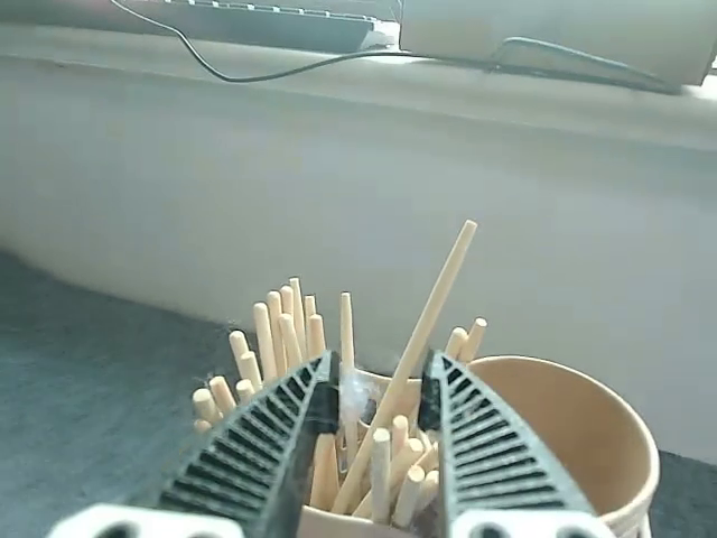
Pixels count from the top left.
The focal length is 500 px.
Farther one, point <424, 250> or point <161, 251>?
Point <161, 251>
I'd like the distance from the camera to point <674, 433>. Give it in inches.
Around 15.5 inches
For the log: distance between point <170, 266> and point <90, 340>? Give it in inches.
Around 4.0 inches
